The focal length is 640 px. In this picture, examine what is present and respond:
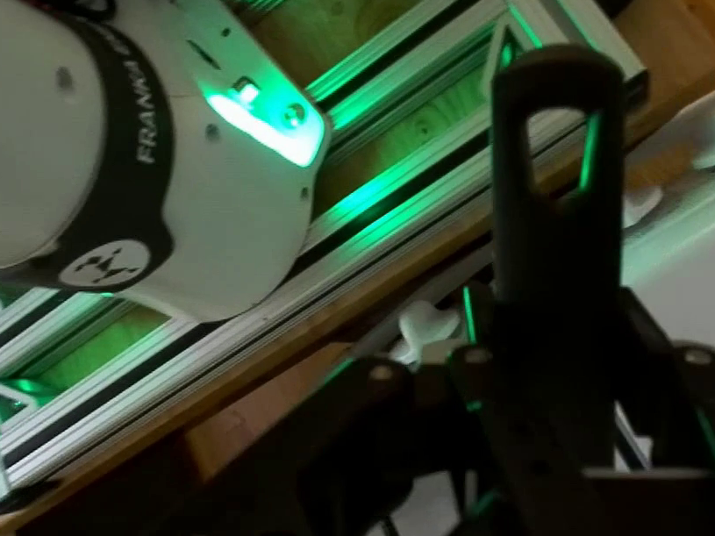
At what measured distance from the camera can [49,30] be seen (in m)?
0.258

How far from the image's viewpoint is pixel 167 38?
342 mm

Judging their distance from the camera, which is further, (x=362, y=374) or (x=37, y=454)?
(x=37, y=454)

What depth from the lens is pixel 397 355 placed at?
392 millimetres

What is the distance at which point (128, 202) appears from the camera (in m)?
0.278

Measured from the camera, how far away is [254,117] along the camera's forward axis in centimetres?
36.7

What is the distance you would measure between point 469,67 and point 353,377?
302 mm

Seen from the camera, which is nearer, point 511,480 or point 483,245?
point 511,480

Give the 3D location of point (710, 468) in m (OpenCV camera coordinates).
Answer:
(0.051, 0.029, 0.089)

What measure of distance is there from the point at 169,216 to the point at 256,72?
0.451 feet

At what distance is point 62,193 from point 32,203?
11 mm

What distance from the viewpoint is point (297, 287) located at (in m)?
0.383

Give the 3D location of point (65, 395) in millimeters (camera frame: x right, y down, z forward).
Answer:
(-187, 82, 441)

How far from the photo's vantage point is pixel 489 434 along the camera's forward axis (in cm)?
9.4

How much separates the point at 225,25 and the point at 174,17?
33mm

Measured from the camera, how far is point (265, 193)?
346mm

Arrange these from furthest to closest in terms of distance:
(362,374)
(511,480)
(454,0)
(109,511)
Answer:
(109,511) → (454,0) → (362,374) → (511,480)

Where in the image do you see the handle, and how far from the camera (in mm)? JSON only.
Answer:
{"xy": [560, 246], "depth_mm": 142}
